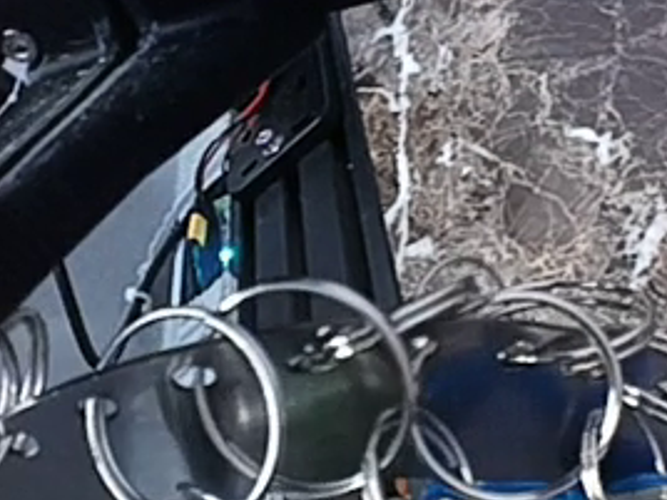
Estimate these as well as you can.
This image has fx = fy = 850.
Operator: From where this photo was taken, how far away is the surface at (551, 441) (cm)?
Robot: 9.4 centimeters
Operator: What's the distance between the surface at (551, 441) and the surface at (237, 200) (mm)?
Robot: 332 millimeters
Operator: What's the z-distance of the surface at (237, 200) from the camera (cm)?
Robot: 41.5 centimeters
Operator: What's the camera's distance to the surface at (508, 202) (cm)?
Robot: 26.9 centimeters
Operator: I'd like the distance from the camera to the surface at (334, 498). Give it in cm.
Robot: 9.0 centimeters
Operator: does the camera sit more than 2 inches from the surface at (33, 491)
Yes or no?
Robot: Yes
